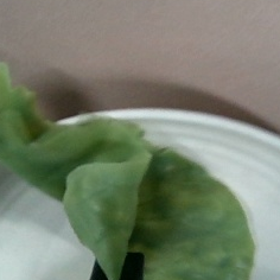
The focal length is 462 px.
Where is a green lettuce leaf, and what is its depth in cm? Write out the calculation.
Pixel: (134, 192)
Edge pixels: (71, 224), (134, 124)
Apparent size = √((134 − 71)² + (224 − 124)²) = 118 px
Real size ≈ 3.7 cm
Distance from the camera = focal length × real size ÷ apparent size = 462 × 3.7 ÷ 118 = 14.5 cm
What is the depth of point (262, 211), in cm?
17.0
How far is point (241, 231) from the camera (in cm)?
16.1
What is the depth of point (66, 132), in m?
0.142
